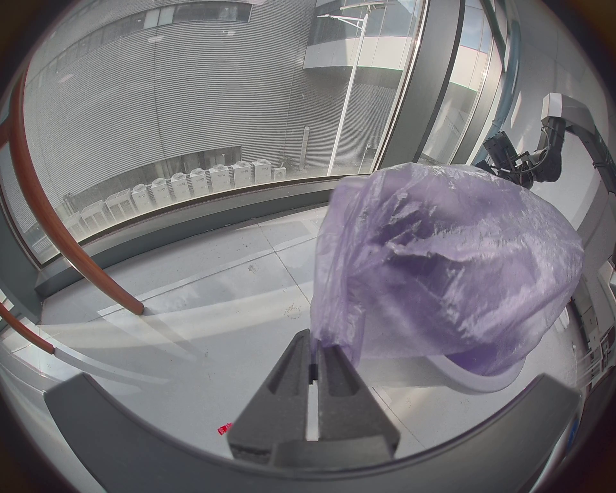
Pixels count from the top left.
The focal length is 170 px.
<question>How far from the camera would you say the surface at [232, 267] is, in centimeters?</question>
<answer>34.5cm</answer>
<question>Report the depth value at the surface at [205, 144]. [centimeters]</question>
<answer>31.8cm</answer>
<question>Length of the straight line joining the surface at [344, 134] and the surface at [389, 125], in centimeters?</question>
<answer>26.0cm</answer>
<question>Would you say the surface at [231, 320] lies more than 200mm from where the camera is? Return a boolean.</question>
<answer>True</answer>
